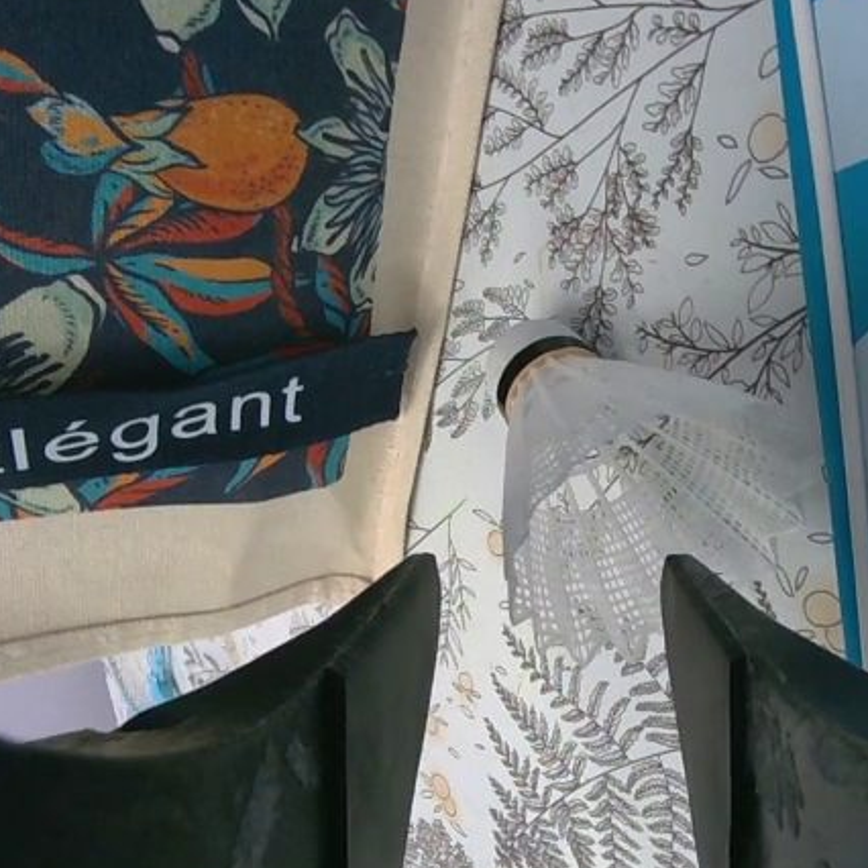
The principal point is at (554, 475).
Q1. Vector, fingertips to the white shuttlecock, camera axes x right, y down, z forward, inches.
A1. (0.9, -0.9, 1.7)

